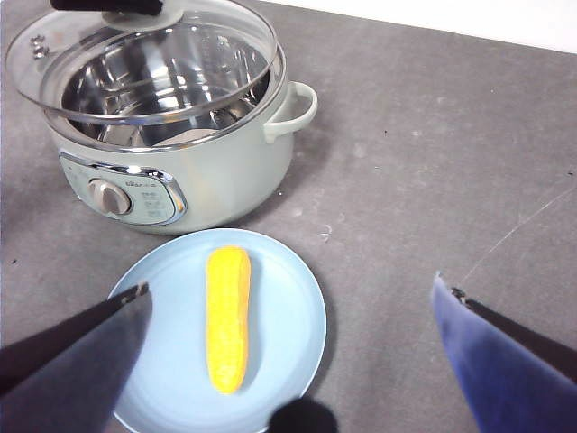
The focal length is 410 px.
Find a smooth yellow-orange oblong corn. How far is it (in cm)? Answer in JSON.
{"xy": [229, 263], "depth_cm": 37.0}
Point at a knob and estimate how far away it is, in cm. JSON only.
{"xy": [109, 198], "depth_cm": 35.7}
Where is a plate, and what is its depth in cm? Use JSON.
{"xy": [169, 396], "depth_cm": 33.3}
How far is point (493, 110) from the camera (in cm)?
55.8
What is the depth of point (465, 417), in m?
0.324
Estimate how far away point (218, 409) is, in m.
0.326
